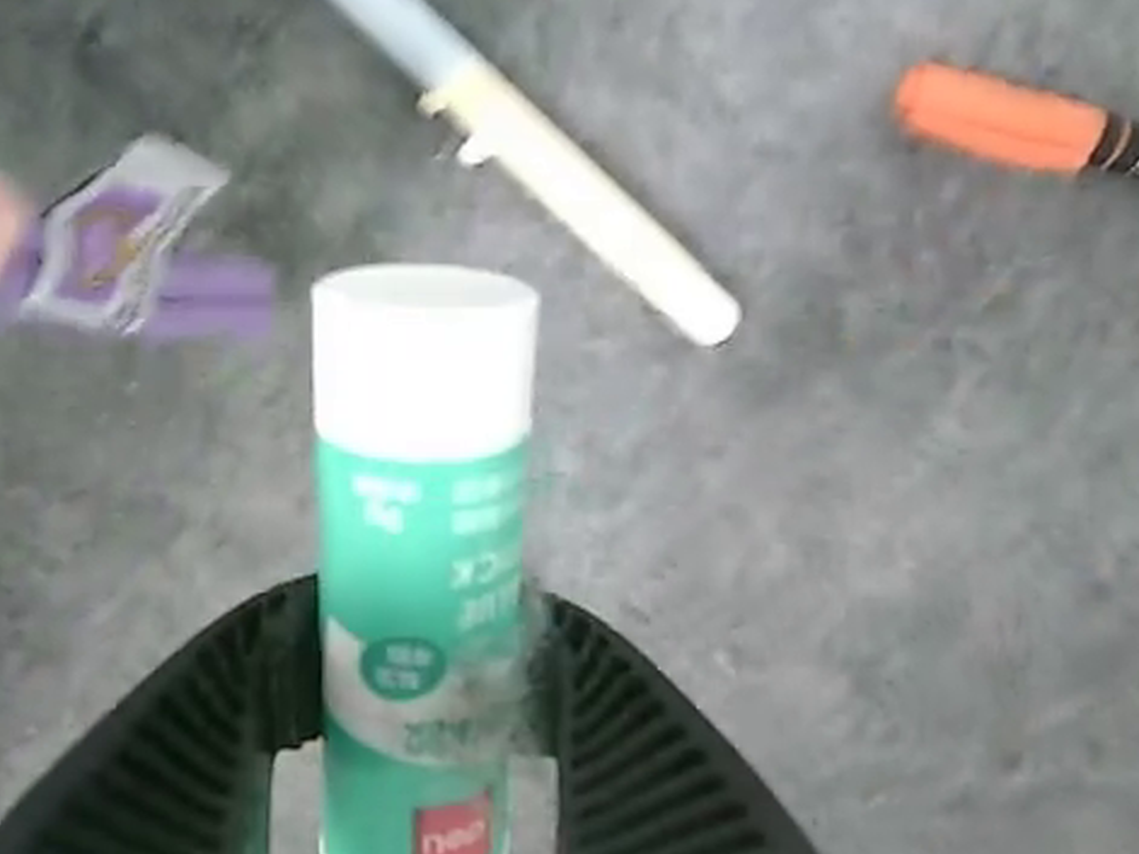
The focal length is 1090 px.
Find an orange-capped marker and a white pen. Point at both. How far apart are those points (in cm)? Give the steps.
Orange-capped marker: pixel (1043, 127), depth ≈ 22.7 cm
White pen: pixel (465, 95), depth ≈ 22.7 cm
Difference in the image plane ≈ 12.0 cm
Depth difference = 22.7 - 22.7 = 0.0 cm
Total distance = √(difference in the image plane² + depth difference²) = √(12.0² + 0.0²) = 12.0 cm
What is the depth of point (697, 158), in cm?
23.9
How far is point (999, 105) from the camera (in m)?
0.227
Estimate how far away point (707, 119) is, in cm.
23.7
